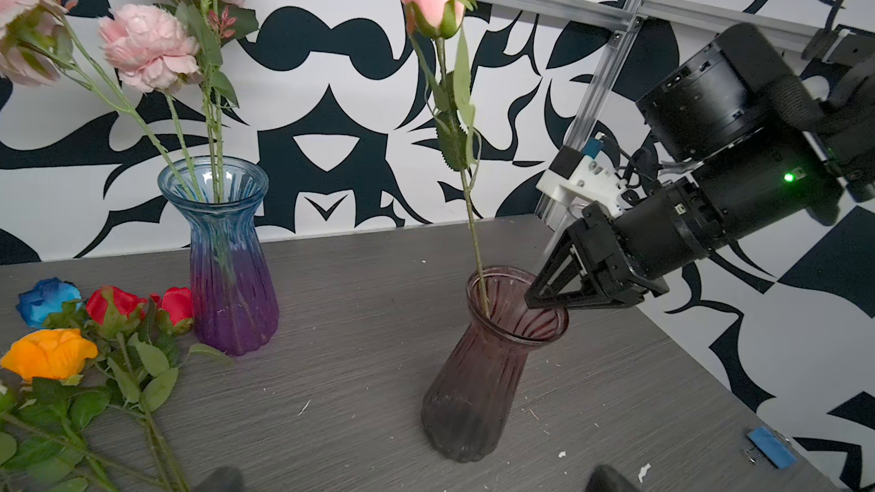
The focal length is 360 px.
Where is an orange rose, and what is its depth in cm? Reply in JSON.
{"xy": [50, 353], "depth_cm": 38.7}
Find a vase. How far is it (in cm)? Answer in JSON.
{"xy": [232, 284], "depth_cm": 42.2}
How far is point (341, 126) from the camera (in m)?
0.631
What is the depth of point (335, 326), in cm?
55.0
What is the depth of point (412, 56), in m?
0.614
